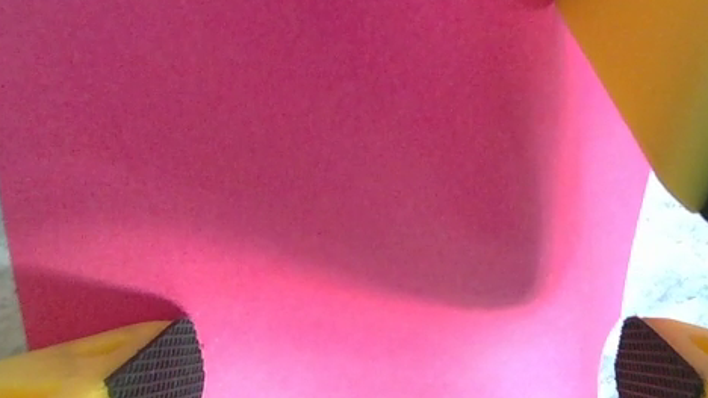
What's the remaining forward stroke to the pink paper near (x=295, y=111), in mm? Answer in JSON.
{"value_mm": 15}

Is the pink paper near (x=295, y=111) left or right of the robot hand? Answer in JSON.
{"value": "left"}

